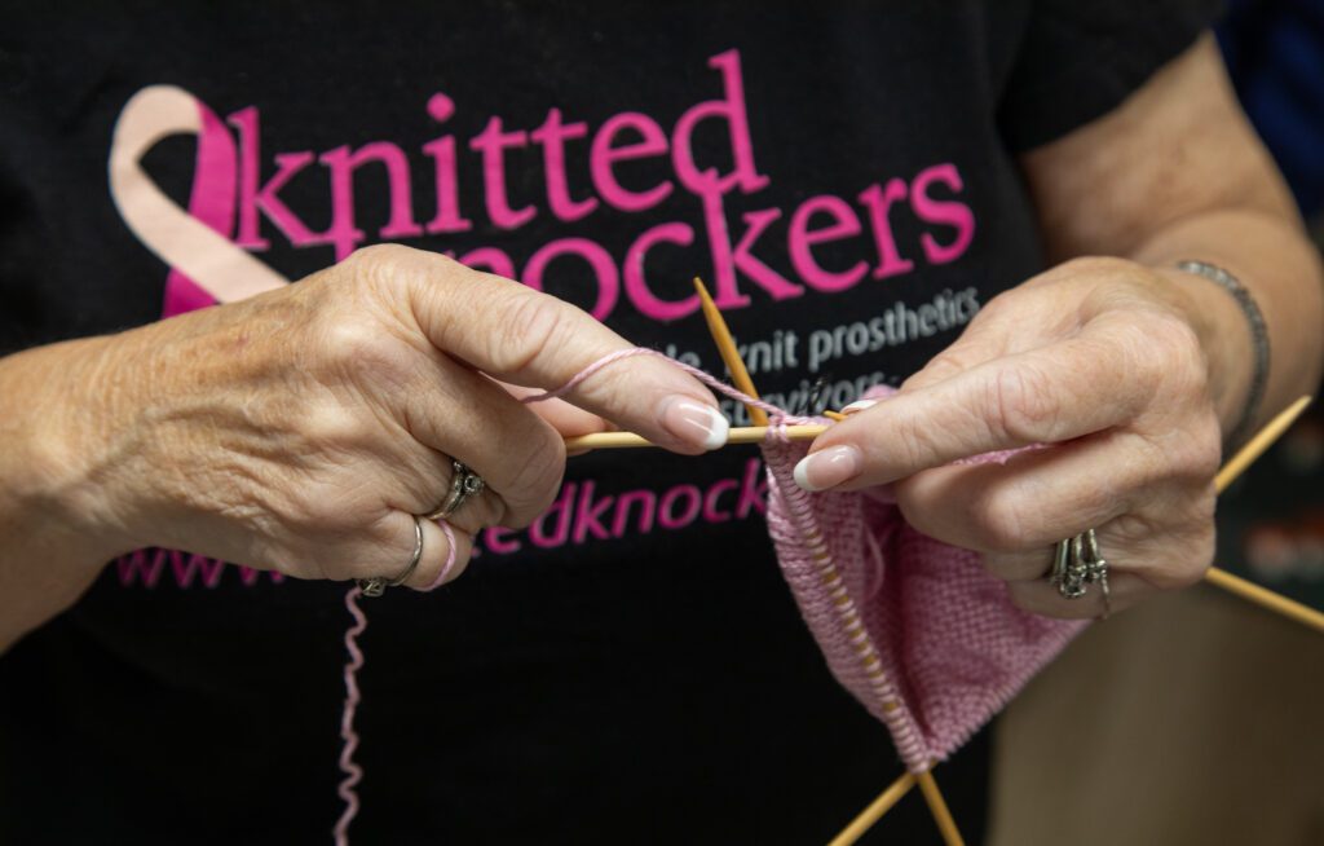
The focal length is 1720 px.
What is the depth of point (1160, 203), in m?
0.502
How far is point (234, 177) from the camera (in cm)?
42.4
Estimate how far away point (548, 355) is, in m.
0.345
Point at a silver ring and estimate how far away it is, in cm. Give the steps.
Pixel: (401, 577)
Edge pixels: (371, 595), (422, 519)
Span in the image = sqrt((422 - 371)^2 + (595 - 519)^2) = 92 px
True span ≈ 2.0 cm
Distance from the camera = focal length * true span / span in the image = 1720 * 2.0 / 92 = 37.4 cm
